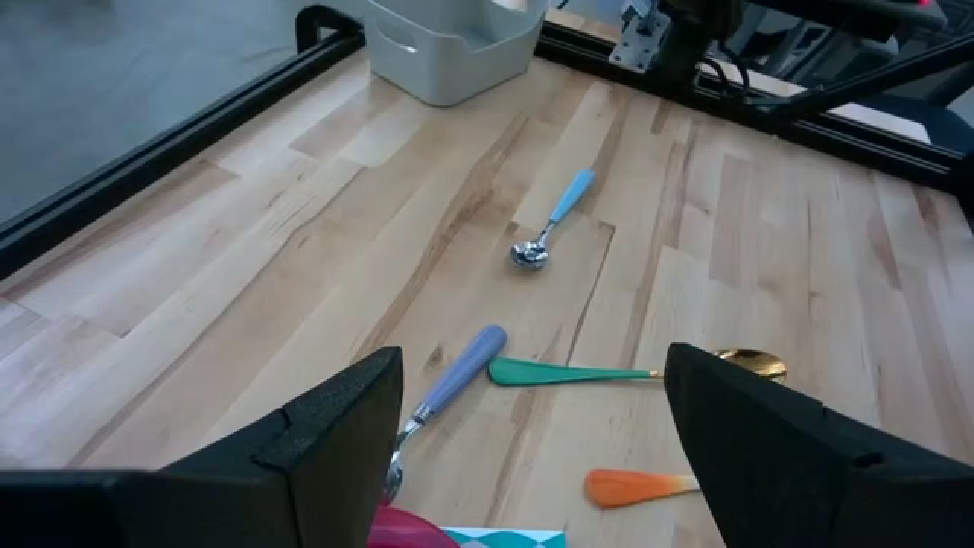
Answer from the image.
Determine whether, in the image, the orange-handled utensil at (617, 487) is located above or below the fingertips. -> below
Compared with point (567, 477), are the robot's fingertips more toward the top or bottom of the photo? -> top
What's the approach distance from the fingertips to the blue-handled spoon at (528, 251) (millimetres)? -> approximately 280 millimetres
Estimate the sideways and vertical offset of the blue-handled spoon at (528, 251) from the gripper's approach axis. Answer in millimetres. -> right 19 millimetres; down 58 millimetres
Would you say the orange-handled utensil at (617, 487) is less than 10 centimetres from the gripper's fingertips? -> no
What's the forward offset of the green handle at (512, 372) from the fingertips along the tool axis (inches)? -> approximately 7.5 inches
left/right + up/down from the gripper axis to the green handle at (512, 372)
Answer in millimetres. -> right 3 millimetres; down 115 millimetres
